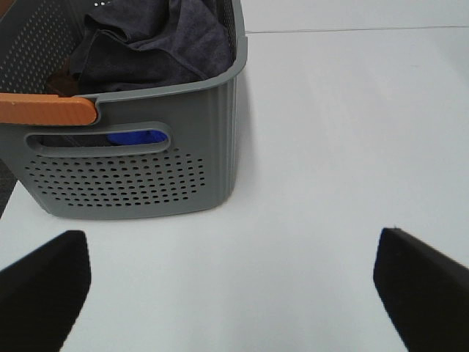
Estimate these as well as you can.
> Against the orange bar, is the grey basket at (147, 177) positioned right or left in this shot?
right
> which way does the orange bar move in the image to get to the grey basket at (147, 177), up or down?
down
